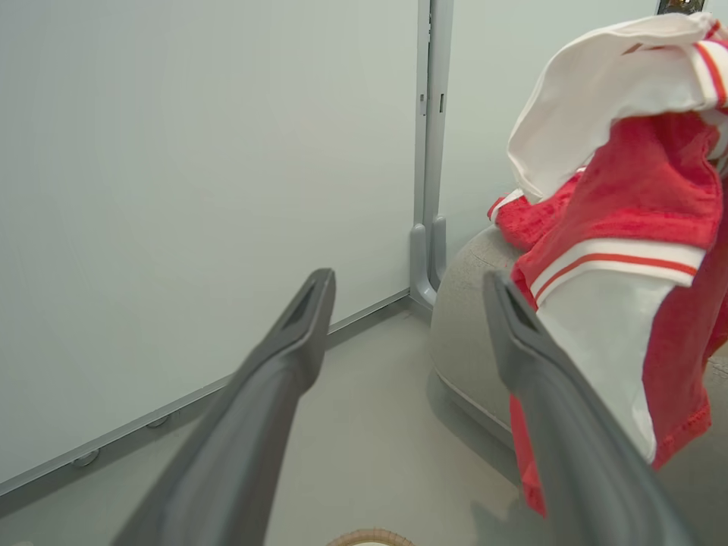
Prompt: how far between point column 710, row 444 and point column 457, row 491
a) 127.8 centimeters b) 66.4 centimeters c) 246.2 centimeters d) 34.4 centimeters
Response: d

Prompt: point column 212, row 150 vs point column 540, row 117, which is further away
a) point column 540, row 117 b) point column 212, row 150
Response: b

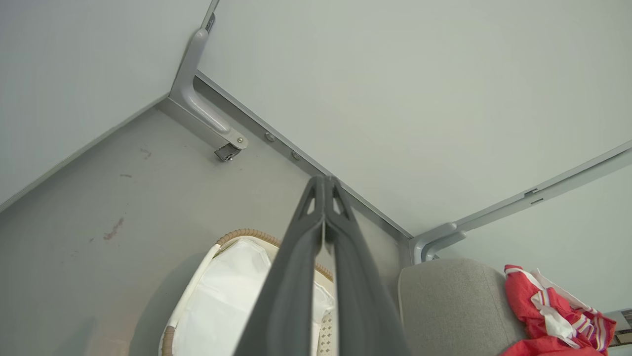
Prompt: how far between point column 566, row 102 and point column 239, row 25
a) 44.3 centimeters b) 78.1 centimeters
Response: b

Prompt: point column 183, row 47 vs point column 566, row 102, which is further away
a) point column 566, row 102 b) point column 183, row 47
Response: a

